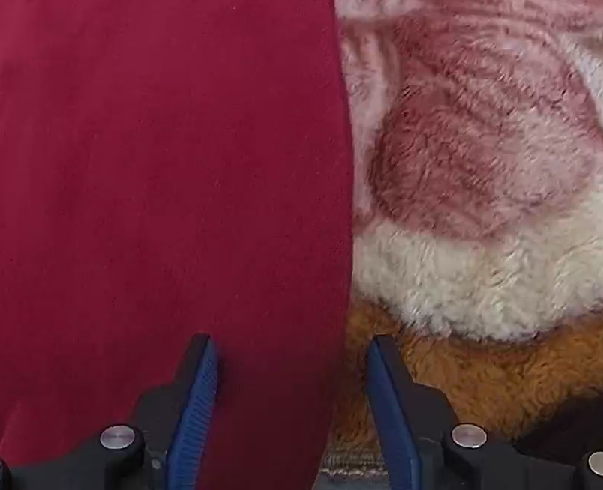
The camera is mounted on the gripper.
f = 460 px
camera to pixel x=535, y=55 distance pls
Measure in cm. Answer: Pixel x=535, y=55 sits about 12.2 cm away.
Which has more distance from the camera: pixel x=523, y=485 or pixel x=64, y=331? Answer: That would be pixel x=64, y=331.
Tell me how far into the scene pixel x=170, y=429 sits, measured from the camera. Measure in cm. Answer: It's 8.2 cm away.
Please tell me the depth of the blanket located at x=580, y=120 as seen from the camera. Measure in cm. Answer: 11.5 cm or so.
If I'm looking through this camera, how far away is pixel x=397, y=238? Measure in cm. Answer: Roughly 12.7 cm.
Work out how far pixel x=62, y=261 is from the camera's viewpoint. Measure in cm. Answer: The depth is 14.7 cm.
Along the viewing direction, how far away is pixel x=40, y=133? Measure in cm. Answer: The camera is 16.6 cm from pixel x=40, y=133.
